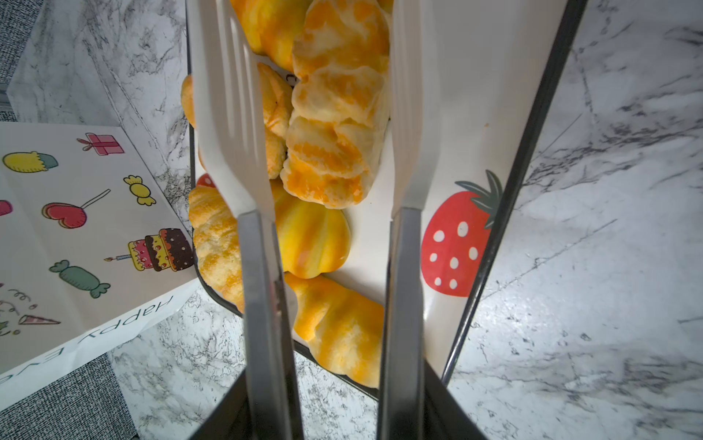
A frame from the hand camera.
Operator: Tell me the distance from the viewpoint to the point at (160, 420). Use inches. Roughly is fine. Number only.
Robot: 18
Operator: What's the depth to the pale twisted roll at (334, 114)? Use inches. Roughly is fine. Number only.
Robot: 5
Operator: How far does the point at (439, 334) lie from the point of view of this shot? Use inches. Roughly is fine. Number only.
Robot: 7
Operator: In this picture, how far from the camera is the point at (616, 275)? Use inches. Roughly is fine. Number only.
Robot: 5
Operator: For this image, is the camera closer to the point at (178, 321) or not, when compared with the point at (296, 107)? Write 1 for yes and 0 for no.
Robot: 0
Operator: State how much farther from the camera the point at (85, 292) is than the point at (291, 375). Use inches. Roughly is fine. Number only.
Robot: 6
